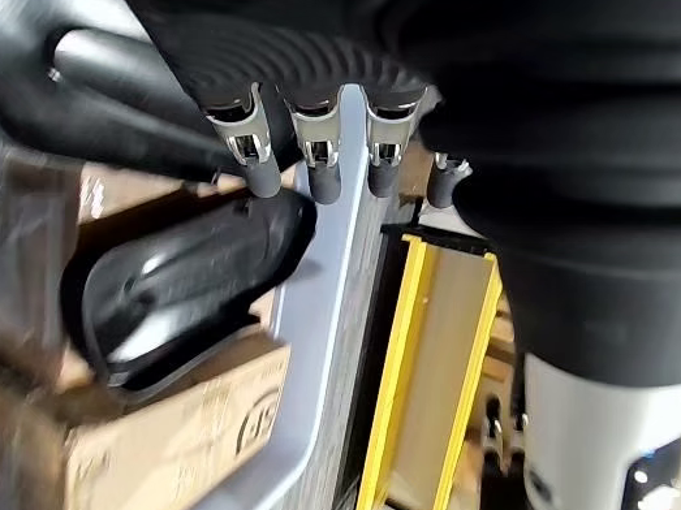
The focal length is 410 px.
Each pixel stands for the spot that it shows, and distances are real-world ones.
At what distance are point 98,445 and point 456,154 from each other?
33.2cm

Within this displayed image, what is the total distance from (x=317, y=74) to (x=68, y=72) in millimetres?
250

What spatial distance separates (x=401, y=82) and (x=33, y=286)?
31.2 cm

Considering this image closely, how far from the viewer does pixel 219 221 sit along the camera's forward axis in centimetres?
37.5

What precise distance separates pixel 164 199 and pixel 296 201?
16.0cm

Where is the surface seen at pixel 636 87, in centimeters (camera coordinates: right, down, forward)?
(3.2, -1.8, 4.6)

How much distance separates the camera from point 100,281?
11.35 inches

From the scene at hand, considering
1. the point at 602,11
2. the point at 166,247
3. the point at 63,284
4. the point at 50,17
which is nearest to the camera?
the point at 602,11

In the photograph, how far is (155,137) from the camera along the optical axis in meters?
0.31

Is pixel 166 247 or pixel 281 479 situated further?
pixel 281 479

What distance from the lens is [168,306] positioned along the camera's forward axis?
344 mm

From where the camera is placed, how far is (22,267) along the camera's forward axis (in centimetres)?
29.3

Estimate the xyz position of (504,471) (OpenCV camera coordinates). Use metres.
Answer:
(0.126, 0.166, 0.302)

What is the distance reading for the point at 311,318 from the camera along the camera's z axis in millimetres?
509

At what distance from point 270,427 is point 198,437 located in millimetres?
124

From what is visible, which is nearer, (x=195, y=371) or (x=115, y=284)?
(x=115, y=284)

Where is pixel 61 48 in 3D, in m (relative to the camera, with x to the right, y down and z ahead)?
(-0.166, -0.123, 0.255)

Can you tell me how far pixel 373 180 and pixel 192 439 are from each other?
0.33 metres

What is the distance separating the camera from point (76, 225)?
0.908 feet

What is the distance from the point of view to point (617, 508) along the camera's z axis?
68 mm

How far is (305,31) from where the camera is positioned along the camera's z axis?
2.83 inches

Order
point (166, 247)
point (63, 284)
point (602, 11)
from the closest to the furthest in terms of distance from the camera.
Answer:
point (602, 11) < point (63, 284) < point (166, 247)
